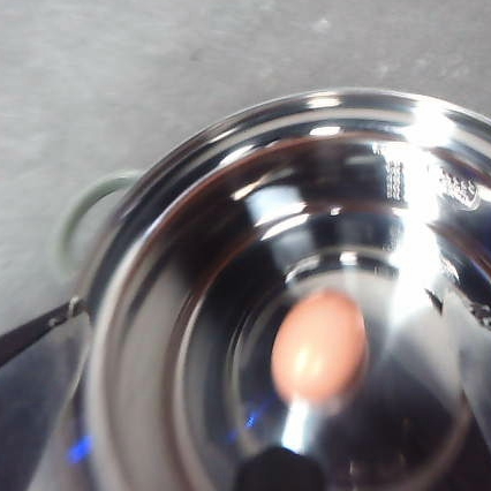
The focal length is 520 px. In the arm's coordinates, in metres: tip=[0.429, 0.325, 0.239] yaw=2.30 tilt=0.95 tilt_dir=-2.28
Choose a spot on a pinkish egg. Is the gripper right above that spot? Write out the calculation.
Pinkish egg: pixel (319, 346)
Going straight down, the gripper lands at: (325, 428)
Error right in the image ≈ 0.003 m
Error up in the image ≈ 0.030 m
Image right, in the arm's axes = (cos(yaw), sin(yaw)) = (cos(2.30), sin(2.30)) = (-0.666, 0.746)
Image up, in the arm's axes = (-sin(yaw), cos(yaw)) = (-0.746, -0.666)
Move = error right * image right + error up * image up = 0.003 * (-0.666, 0.746) + 0.030 * (-0.746, -0.666) = (-0.024, -0.018) m
Target = tip + move = (0.429, 0.325) + (-0.024, -0.018) = (0.405, 0.307) m
Distance to move = sqrt((-0.024)^2 + (-0.018)^2) = 0.030 m
Lined up (within 0.02 m)? 0.030 >= 0.02, so no
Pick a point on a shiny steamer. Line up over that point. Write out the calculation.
Shiny steamer: pixel (332, 99)
Going straight down, the gripper lands at: (325, 428)
Error right in the image ≈ 0.018 m
Error up in the image ≈ 0.127 m
Image right, in the arm's axes = (cos(yaw), sin(yaw)) = (cos(2.30), sin(2.30)) = (-0.666, 0.746)
Image up, in the arm's axes = (-sin(yaw), cos(yaw)) = (-0.746, -0.666)
Move = error right * image right + error up * image up = 0.018 * (-0.666, 0.746) + 0.127 * (-0.746, -0.666) = (-0.107, -0.071) m
Target = tip + move = (0.429, 0.325) + (-0.107, -0.071) = (0.322, 0.254) m
Distance to move = sqrt((-0.107)^2 + (-0.071)^2) = 0.128 m
Lined up before the move (within 0.02 m)? 0.128 >= 0.02, so no
